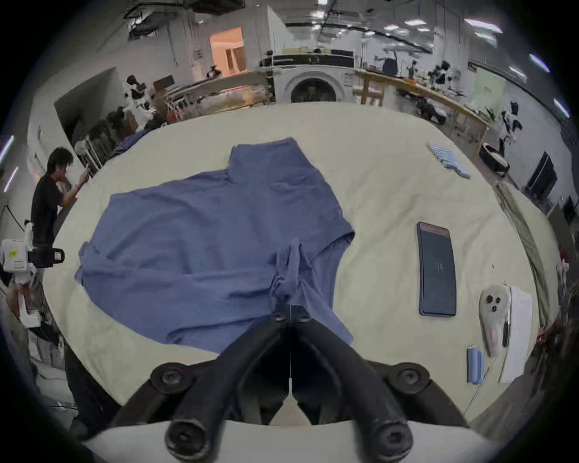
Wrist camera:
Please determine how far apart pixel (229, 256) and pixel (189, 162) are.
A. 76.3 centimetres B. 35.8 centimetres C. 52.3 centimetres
B. 35.8 centimetres
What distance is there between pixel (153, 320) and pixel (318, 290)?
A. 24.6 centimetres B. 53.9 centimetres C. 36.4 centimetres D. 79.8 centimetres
A. 24.6 centimetres
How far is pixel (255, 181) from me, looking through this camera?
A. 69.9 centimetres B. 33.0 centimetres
B. 33.0 centimetres
